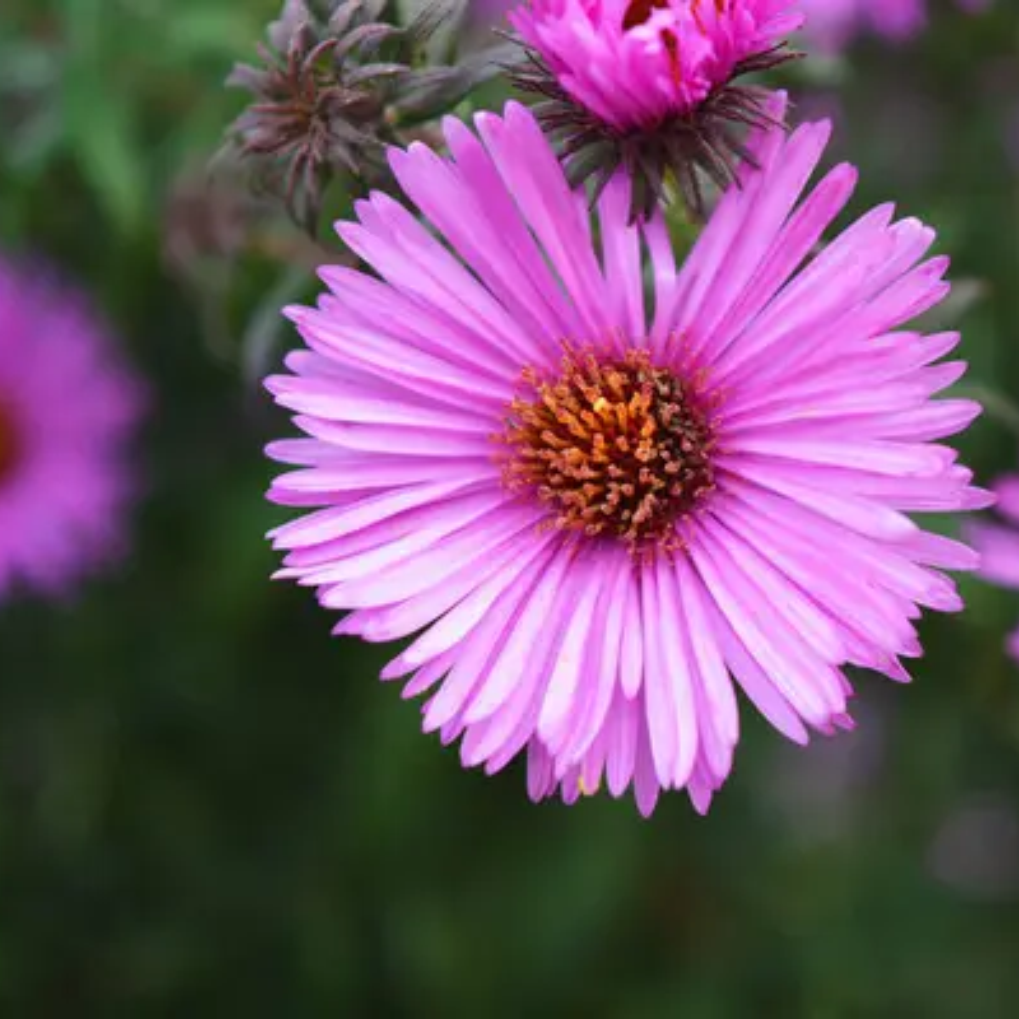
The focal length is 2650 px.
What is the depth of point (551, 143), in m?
0.155
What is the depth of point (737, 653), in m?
0.162
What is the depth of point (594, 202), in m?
0.158
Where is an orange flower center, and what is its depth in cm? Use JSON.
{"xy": [612, 447], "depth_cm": 17.5}
